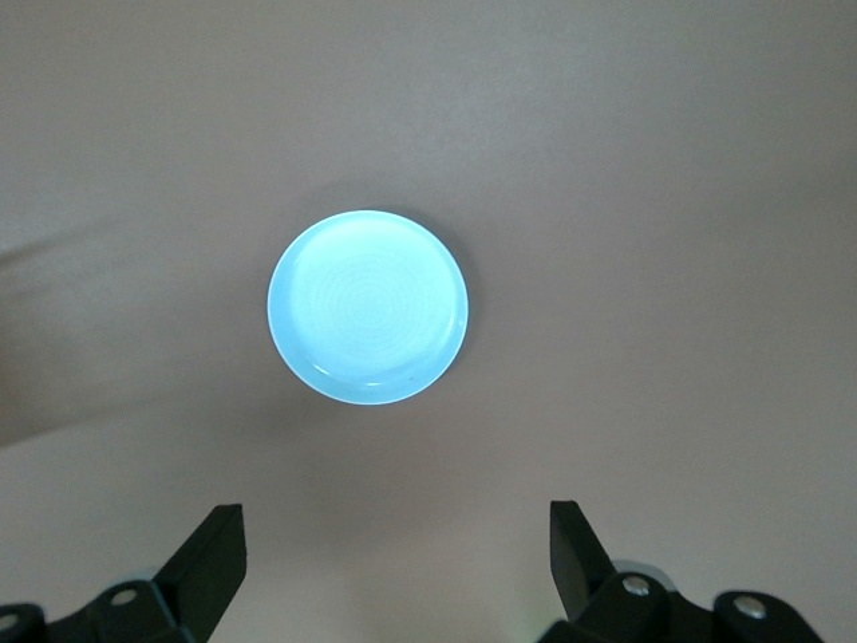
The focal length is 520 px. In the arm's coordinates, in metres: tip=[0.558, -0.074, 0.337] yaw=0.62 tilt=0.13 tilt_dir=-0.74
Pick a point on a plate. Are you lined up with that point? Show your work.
Plate: pixel (367, 294)
Spot straight below the gripper: (406, 299)
Offset right in the image ≈ -0.036 m
Offset up in the image ≈ 0.006 m
Image right, in the arm's axes = (cos(yaw), sin(yaw)) = (cos(0.62), sin(0.62)) = (0.814, 0.581)
Image up, in the arm's axes = (-sin(yaw), cos(yaw)) = (-0.581, 0.814)
Move = offset right × image right + offset up × image up = -0.036 × (0.814, 0.581) + 0.006 × (-0.581, 0.814) = (-0.033, -0.016) m
Target = tip + move = (0.558, -0.074) + (-0.033, -0.016) = (0.525, -0.090) m
Distance to move = √((-0.033)² + (-0.016)²) = 0.037 m
Lined up (within 0.02 m)? 0.037 ≥ 0.02, so no
